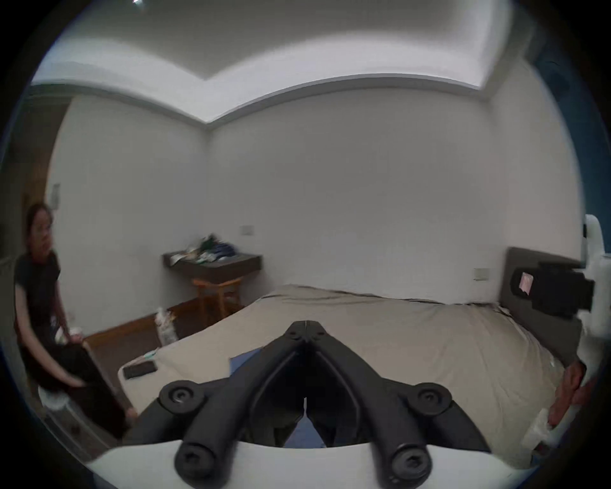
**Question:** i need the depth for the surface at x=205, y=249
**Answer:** Depth: 1.81 m.

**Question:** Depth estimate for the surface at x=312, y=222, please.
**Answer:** It's about 1.50 m away.

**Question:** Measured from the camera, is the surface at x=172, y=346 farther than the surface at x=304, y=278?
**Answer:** No.

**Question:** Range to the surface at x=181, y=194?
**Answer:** The surface at x=181, y=194 sits about 1.72 m away.

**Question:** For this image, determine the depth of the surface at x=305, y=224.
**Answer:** 1.53 m from the camera.

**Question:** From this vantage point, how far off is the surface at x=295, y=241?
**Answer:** Close to 1.58 m.

